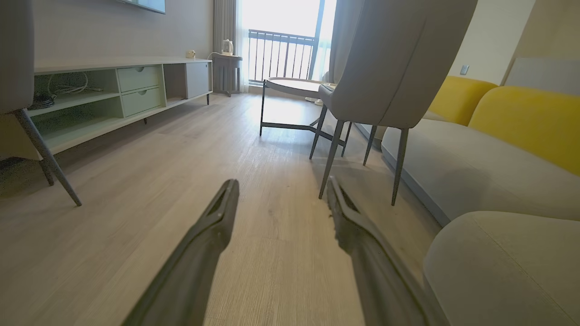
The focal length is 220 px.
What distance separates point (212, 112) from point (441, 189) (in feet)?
7.338

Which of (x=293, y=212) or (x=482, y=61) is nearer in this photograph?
(x=293, y=212)

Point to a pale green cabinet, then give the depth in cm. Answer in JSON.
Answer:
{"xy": [122, 90], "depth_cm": 136.6}

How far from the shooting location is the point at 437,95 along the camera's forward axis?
207.5 cm

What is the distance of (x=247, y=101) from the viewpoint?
126.36 inches

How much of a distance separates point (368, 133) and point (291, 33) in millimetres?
2606

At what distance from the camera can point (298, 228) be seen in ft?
3.063

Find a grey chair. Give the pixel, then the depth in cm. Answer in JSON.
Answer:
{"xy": [389, 68], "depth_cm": 84.5}

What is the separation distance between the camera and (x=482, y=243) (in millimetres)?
485

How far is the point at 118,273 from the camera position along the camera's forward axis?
0.661 m

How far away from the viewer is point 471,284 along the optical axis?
475 mm

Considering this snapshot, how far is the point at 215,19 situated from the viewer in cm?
341.5

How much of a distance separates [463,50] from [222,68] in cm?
316.3

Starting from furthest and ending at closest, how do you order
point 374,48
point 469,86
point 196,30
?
point 196,30 > point 469,86 > point 374,48

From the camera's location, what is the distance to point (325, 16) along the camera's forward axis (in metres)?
3.601

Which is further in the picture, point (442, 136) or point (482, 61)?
point (482, 61)

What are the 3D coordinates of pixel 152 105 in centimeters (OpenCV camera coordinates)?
(-103.3, -37.8, 165.7)

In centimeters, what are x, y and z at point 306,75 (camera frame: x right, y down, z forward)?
(33.0, -145.7, 401.0)

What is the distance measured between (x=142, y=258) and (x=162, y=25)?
2.443 m
